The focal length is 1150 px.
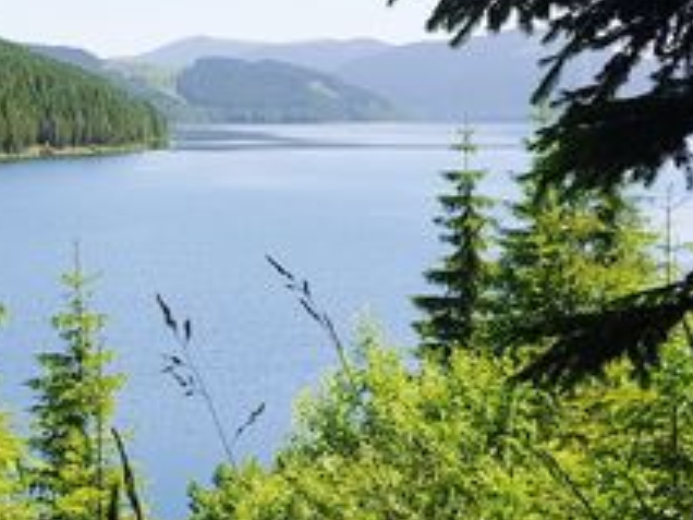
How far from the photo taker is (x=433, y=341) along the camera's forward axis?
2520 cm

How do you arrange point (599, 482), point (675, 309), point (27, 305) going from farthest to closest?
point (27, 305) → point (599, 482) → point (675, 309)

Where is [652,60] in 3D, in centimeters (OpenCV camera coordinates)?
(109, -72, 416)

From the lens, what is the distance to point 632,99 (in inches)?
157

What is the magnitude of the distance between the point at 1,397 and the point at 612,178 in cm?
3752

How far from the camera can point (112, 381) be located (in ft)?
47.0

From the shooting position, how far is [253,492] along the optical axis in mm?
12755

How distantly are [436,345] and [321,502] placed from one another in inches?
476

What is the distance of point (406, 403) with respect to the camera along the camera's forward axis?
1304 centimetres

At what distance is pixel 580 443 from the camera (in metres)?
15.4

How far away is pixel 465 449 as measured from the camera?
11183mm

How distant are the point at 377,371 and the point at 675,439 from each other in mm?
5412

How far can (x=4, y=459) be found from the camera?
9375 mm

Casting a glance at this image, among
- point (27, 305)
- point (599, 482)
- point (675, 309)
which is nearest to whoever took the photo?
point (675, 309)

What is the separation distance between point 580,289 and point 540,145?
52.2 ft

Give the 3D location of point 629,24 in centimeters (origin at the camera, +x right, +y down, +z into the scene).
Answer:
(99, -83, 407)

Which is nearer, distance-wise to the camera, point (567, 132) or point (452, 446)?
point (567, 132)

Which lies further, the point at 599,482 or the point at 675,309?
the point at 599,482

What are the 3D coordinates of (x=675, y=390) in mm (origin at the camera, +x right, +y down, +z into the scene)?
(2584, 1023, 9347)

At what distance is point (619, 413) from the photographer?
10708mm

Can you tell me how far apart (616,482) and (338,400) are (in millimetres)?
6688

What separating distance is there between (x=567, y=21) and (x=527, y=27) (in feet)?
0.93
